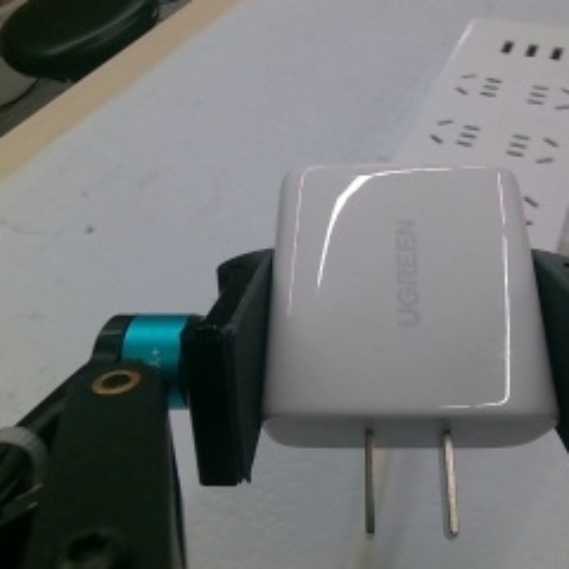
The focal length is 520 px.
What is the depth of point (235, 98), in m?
0.353
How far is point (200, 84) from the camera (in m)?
0.368
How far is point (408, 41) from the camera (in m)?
0.369
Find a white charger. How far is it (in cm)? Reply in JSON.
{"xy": [406, 356], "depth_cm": 8.7}
